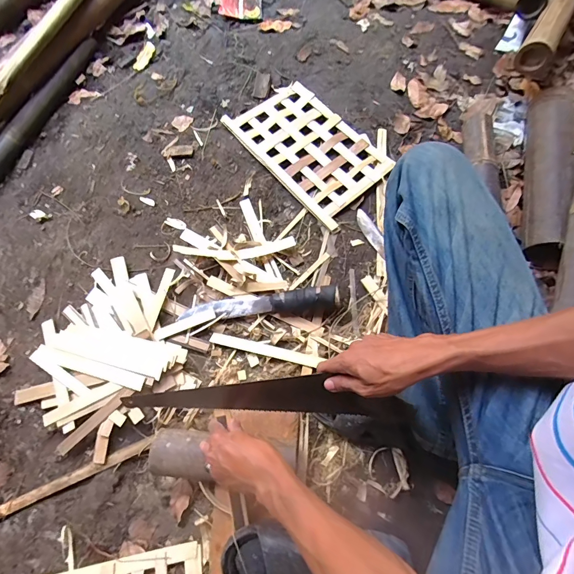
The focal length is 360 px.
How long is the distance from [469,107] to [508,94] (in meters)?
0.111

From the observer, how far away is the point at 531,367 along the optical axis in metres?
0.360

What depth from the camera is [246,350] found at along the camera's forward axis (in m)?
0.668

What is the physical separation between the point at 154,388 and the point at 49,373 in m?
0.204

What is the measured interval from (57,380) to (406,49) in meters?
1.165

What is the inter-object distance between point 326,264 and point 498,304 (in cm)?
36.2

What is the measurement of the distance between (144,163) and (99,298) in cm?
33.8

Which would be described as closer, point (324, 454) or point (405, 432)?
point (405, 432)

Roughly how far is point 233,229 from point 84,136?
0.444 m

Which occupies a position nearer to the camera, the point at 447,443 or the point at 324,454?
the point at 447,443

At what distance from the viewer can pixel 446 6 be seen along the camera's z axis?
3.319 feet

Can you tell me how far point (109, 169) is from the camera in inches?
32.27

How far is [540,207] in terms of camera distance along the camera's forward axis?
71.8 centimetres

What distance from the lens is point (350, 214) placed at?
0.778 meters

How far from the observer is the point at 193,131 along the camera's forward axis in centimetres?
86.6

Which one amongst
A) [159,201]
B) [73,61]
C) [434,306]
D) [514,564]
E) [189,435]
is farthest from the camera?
[73,61]

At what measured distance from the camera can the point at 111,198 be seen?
792 millimetres

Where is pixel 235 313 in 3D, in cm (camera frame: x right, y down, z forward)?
(-9.9, 5.1, 68.7)

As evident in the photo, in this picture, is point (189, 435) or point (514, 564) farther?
point (189, 435)

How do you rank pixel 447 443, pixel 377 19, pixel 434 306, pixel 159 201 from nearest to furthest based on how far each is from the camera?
pixel 434 306 → pixel 447 443 → pixel 159 201 → pixel 377 19

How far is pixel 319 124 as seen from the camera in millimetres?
860

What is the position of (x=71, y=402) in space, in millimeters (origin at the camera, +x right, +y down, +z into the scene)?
(-378, 203, 626)

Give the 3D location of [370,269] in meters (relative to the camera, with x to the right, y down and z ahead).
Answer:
(0.173, -0.035, 0.736)
